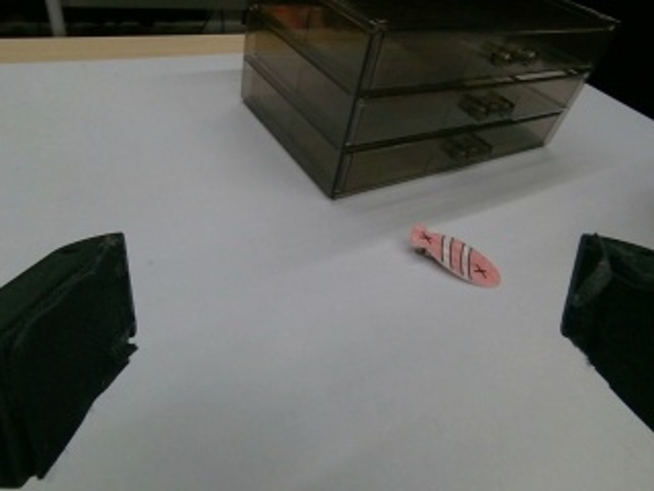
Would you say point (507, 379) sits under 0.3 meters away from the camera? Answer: Yes.
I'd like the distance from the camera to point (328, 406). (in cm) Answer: 18.1 centimeters.
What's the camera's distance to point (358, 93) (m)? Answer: 0.231 meters.
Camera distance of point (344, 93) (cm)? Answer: 23.9 centimeters.
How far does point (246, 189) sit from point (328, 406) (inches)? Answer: 5.7 inches.
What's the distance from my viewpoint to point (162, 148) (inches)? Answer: 11.2 inches.
